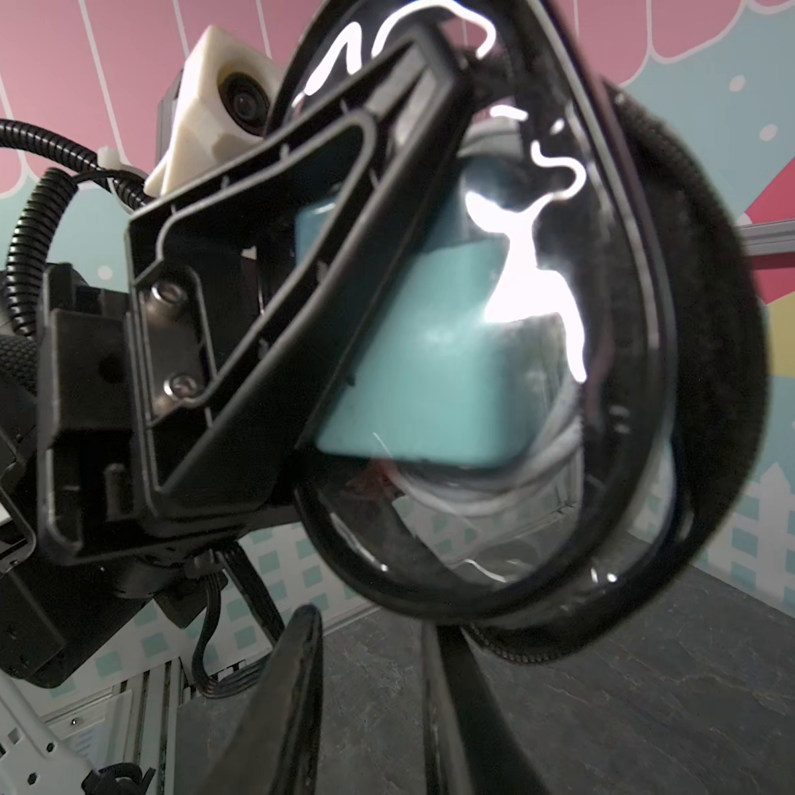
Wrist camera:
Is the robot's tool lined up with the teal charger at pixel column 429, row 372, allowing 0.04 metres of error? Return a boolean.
False
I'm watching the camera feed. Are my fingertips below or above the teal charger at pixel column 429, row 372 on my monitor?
Below
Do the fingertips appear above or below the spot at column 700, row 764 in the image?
Above
